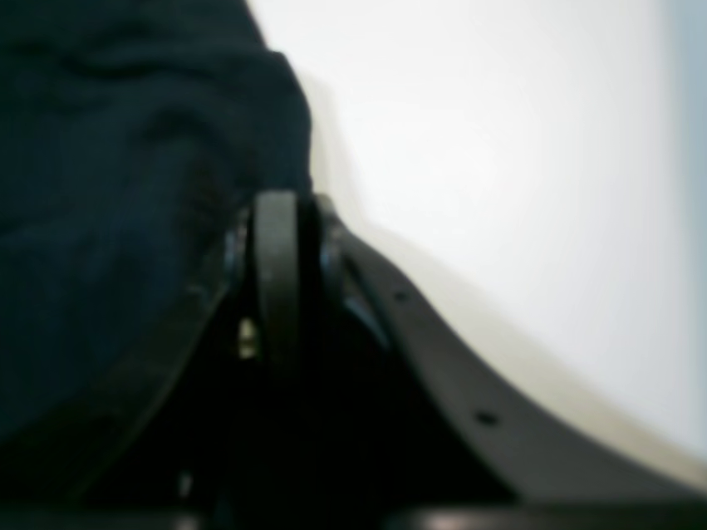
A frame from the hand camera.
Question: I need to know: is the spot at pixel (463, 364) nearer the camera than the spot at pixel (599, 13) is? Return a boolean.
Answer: True

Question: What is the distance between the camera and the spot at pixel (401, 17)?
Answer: 125 mm

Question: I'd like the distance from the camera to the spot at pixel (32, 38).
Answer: 124 mm

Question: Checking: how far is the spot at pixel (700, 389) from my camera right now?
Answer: 110 mm

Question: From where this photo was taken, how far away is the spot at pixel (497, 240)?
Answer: 115 mm

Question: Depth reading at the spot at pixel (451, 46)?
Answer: 124 mm

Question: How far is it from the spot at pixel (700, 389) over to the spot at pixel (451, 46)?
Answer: 100 mm

